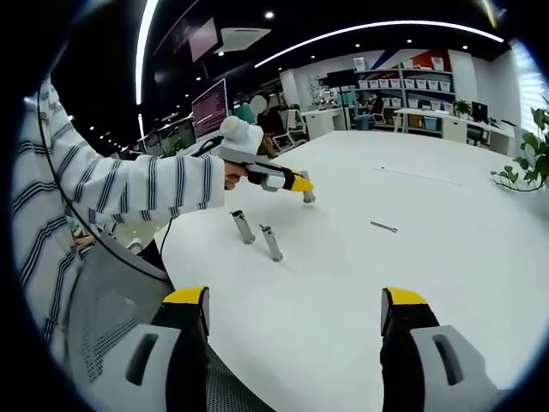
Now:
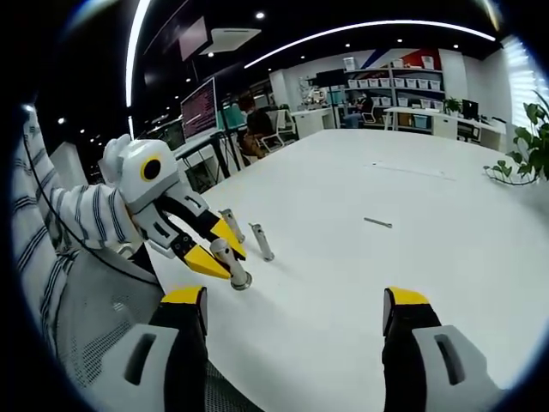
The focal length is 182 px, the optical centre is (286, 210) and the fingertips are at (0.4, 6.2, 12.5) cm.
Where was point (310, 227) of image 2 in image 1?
[318, 230]
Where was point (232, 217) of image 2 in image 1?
[243, 218]
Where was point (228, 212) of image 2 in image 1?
[239, 213]
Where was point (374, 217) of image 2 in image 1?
[380, 221]
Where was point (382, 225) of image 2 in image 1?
[387, 229]
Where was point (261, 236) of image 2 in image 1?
[270, 237]
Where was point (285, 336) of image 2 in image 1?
[288, 333]
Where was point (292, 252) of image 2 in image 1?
[300, 254]
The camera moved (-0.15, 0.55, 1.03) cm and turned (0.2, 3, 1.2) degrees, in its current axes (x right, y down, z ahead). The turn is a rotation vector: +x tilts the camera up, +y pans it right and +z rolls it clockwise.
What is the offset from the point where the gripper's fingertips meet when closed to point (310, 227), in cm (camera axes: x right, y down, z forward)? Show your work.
Match in image 1: (318, 230)
Lens distortion: small
With the camera's turn undone = (318, 230) rotated by (-0.2, -3, -1.2) degrees = (309, 230)
Parallax in y = 230 - 227 = 3 px, too small to triangulate
Depth by eye ≈ 31.8 cm
Right of the camera ≈ 4.3 cm
Down from the camera ≈ 3.1 cm
Offset = (right, down, depth) - fingertips = (4.3, 3.1, 31.8) - (0.4, 6.2, 12.5) = (3.9, -3.1, 19.3) cm
Between the fingers? no
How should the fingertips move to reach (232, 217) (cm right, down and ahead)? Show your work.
Match in image 1: (243, 218)
Lens distortion: small
With the camera's turn undone = (243, 218) rotated by (-0.2, -3, -1.2) degrees = (233, 220)
Parallax in y = 220 - 217 = 3 px, too small to triangulate
Depth by eye ≈ 29.9 cm
Right of the camera ≈ -9.3 cm
Down from the camera ≈ 1.2 cm
Offset = (right, down, depth) - fingertips = (-9.3, 1.2, 29.9) - (0.4, 6.2, 12.5) = (-9.7, -5.0, 17.4) cm
Between the fingers? no
